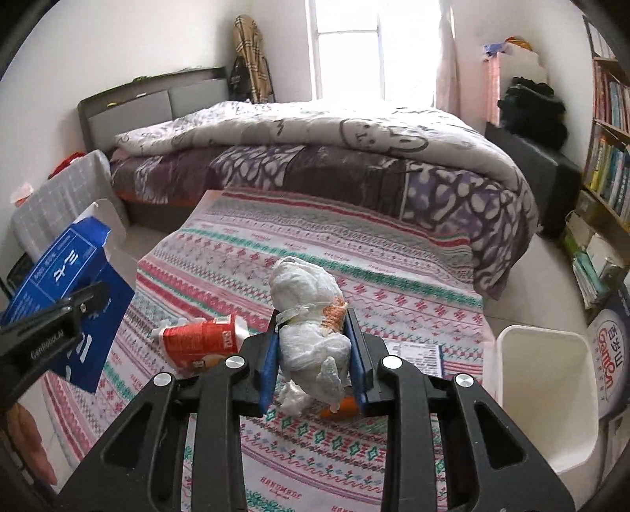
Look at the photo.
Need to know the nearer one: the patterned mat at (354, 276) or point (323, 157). The patterned mat at (354, 276) is the nearer one.
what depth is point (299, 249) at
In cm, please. Estimated at 39 centimeters.
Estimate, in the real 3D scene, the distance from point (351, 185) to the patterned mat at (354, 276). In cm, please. My estimate is 23 centimeters.
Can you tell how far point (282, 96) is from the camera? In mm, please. It's roughly 2320 millimeters from the lens.
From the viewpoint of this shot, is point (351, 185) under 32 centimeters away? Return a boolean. False
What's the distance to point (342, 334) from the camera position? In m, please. Its depth is about 0.10 meters.
